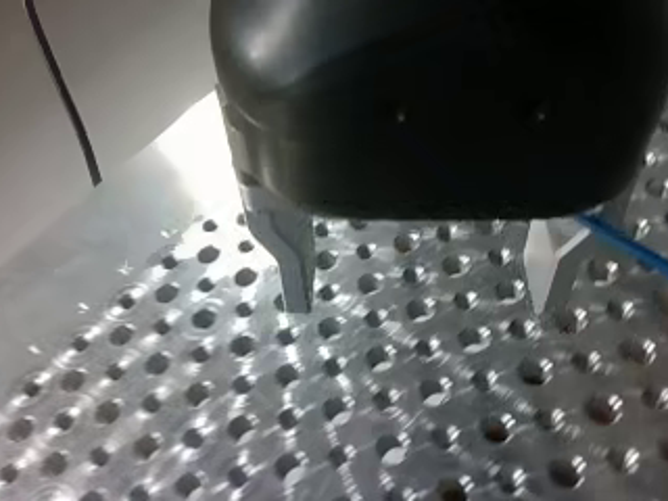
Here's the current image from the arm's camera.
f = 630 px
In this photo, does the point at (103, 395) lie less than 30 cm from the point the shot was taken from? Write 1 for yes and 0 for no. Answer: 1
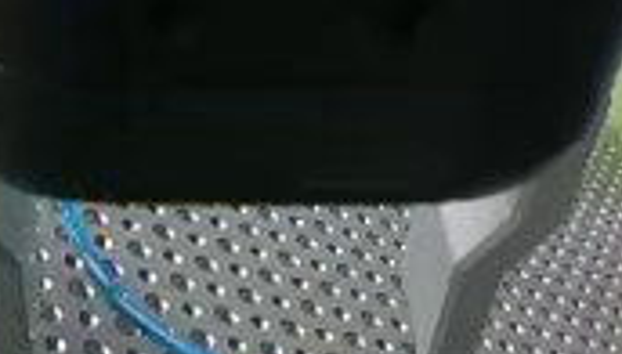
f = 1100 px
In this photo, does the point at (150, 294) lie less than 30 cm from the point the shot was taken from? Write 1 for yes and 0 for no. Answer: 0
